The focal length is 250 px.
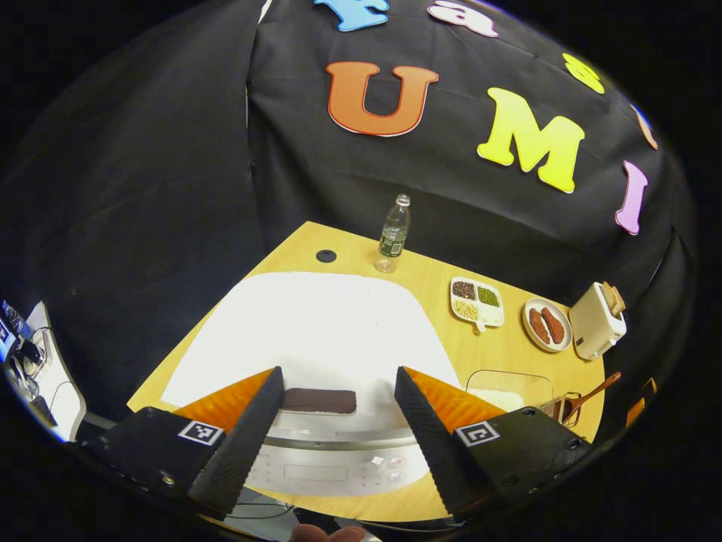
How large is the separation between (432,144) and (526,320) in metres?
0.558

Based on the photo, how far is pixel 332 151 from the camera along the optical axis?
0.604 metres

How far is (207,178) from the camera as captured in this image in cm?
55.5

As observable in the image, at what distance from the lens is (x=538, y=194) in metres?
0.529

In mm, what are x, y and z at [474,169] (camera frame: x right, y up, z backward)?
(316, 313, -552)

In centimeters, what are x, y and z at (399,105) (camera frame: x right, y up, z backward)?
(11.0, 49.5, -48.3)

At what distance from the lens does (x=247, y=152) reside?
24.05 inches

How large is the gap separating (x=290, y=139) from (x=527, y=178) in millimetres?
700

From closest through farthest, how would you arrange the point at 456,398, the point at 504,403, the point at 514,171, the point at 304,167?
the point at 456,398 → the point at 504,403 → the point at 514,171 → the point at 304,167

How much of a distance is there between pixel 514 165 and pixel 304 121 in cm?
60.9

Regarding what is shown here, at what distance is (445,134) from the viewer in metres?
0.511

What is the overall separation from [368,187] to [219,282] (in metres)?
0.649

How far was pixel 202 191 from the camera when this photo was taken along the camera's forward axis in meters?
0.564

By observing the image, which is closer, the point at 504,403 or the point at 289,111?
the point at 504,403

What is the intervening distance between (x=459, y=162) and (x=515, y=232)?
0.987ft

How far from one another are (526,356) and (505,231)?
424 mm

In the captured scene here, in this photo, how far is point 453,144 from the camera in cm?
52.5

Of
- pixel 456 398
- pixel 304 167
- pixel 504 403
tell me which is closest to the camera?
pixel 456 398

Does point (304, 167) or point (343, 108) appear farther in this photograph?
point (304, 167)

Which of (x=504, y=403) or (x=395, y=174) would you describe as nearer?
(x=504, y=403)

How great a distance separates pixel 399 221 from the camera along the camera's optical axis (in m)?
0.497

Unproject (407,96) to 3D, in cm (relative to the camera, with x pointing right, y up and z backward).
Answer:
(13.0, 51.7, -46.2)

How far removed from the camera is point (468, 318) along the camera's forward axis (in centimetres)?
46.6
